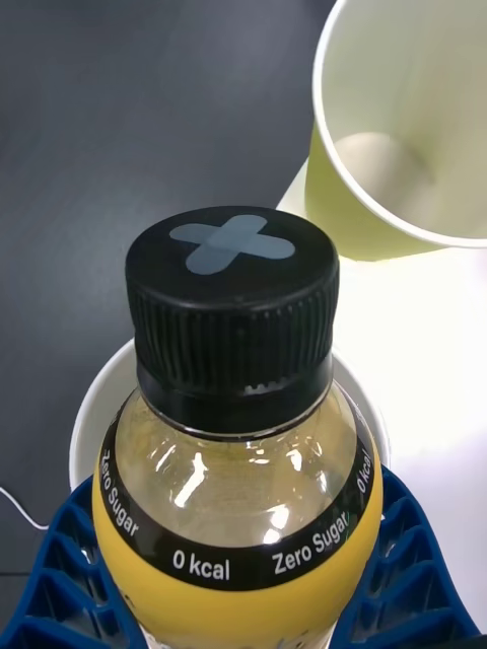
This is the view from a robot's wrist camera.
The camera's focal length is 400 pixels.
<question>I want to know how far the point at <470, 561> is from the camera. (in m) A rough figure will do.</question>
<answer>0.48</answer>
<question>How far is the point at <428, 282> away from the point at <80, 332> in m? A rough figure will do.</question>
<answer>0.45</answer>
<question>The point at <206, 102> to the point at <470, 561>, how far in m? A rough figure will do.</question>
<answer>0.68</answer>
